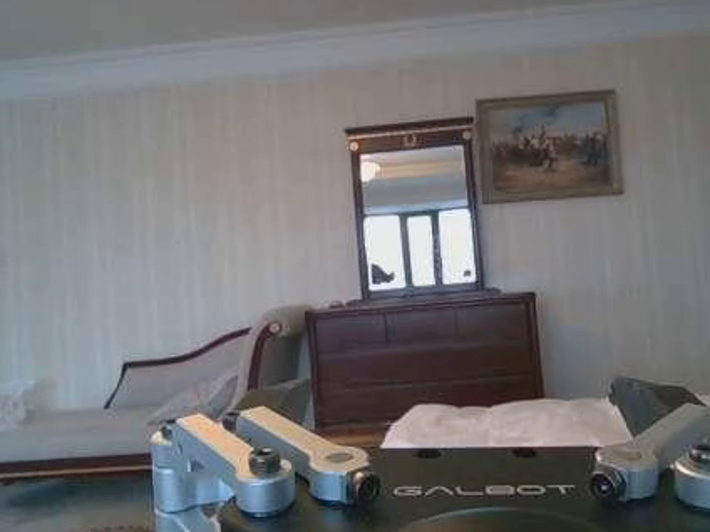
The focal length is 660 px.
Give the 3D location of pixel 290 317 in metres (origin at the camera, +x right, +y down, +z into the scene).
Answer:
(-0.303, 0.244, 3.243)

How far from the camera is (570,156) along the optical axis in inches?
143.02

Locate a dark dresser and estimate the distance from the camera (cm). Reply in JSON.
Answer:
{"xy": [422, 358], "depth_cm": 327.2}

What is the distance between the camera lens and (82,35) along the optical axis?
12.023 ft

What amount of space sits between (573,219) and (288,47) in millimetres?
1922

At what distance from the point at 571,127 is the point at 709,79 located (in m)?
0.841

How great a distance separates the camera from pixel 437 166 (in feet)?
12.198

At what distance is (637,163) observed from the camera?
3588 millimetres

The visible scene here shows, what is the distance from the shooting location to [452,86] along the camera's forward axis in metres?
3.733

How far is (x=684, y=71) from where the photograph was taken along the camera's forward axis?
3556 mm

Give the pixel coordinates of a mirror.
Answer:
(417, 208)

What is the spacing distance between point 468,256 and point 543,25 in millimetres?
1408

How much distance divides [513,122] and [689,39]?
44.48 inches

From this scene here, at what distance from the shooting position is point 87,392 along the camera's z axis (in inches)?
157.44

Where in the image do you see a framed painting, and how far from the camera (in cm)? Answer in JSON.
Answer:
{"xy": [551, 146], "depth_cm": 364.6}

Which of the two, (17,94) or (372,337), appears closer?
(372,337)

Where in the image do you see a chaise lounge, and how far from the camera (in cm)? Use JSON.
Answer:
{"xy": [92, 422], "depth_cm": 346.9}

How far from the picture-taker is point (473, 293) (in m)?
3.479

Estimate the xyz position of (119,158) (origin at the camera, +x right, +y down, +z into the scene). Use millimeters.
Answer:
(-1361, -633, 3988)
